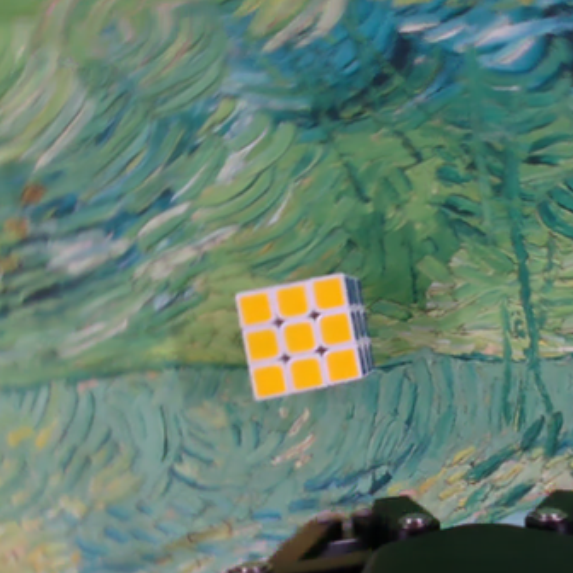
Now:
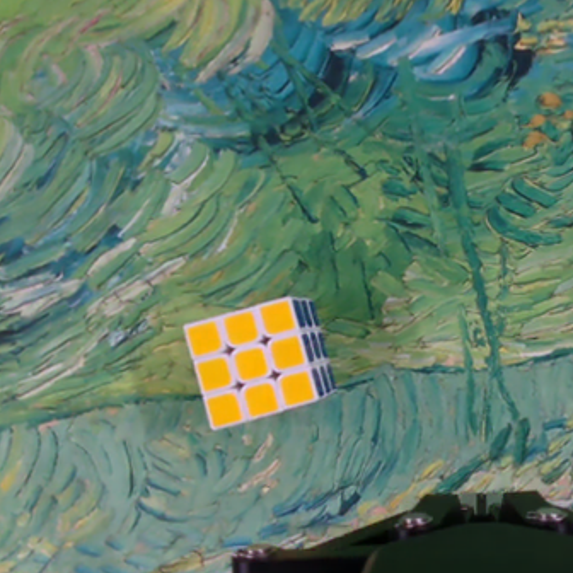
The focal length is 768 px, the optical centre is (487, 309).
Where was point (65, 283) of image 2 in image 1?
[115, 243]
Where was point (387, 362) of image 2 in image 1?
[427, 346]
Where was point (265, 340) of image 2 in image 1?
[314, 314]
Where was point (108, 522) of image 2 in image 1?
[139, 486]
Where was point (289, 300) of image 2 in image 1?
[340, 277]
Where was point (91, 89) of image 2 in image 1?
[157, 49]
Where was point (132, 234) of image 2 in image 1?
[185, 199]
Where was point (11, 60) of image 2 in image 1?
[76, 15]
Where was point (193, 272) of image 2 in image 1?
[243, 241]
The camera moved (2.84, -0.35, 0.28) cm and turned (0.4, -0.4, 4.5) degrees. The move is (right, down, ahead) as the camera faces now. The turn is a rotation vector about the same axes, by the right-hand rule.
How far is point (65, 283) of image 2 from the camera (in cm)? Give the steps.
In image 1: (115, 243)
Lens distortion: small
With the camera's turn undone = (115, 243) rotated by (-0.4, 0.4, -4.5) degrees = (118, 278)
Disparity in x = 118 - 65 = 53 px
Pixels from centre = 118 - 487 = -369 px
Depth = (focal length * move right - pixels from centre * move ahead) / disparity = (768 * 2.84 - (-369) * 0.28) / 53 = (2181.12 - (-103.32)) / 53 = 2284.44 / 53 = 43.1 cm
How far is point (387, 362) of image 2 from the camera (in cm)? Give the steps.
In image 1: (427, 346)
Lens distortion: small
With the camera's turn undone = (427, 346) rotated by (-0.4, 0.4, -4.5) degrees = (436, 356)
Disparity in x = 436 - 387 = 49 px
Pixels from centre = 436 - 487 = -51 px
Depth = (focal length * move right - pixels from centre * move ahead) / disparity = (768 * 2.84 - (-51) * 0.28) / 49 = (2181.12 - (-14.28)) / 49 = 2195.4 / 49 = 44.8 cm
